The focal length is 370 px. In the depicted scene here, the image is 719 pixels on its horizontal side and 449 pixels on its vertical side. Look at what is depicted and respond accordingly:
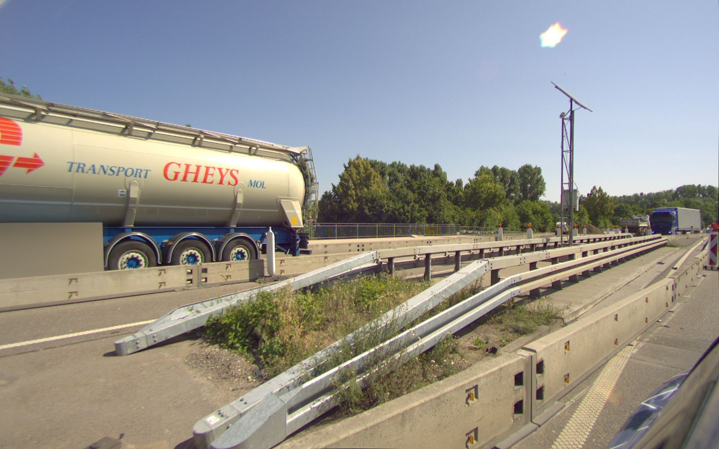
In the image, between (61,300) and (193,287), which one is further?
(193,287)

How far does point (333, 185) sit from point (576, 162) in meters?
37.8

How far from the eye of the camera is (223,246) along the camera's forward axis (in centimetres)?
1040

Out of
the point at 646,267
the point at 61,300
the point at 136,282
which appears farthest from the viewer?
the point at 646,267

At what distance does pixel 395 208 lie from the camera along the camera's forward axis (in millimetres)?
39572

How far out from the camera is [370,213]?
41541 mm

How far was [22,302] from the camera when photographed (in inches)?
246

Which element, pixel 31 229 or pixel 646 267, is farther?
pixel 646 267

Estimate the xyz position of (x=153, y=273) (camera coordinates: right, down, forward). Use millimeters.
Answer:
(-4160, 1060, 7686)

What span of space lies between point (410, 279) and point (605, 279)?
4.95 metres

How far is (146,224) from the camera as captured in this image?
8970 millimetres

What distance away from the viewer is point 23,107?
752 centimetres

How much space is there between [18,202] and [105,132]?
6.99 feet

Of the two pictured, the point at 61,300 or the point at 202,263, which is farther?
the point at 202,263

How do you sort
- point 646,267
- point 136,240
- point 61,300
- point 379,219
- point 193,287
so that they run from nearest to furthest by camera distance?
1. point 61,300
2. point 193,287
3. point 136,240
4. point 646,267
5. point 379,219

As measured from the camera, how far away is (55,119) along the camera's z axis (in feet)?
25.6

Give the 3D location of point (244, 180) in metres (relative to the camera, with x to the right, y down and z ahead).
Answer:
(-3.06, -1.05, 10.33)

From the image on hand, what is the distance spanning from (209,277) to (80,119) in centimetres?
439

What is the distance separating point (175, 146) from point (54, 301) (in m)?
4.24

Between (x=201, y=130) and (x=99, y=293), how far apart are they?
14.9 ft

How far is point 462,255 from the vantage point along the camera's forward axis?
943 centimetres

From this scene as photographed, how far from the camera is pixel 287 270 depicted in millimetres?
9968

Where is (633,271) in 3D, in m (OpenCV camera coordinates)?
(8.19, 1.43, 10.90)
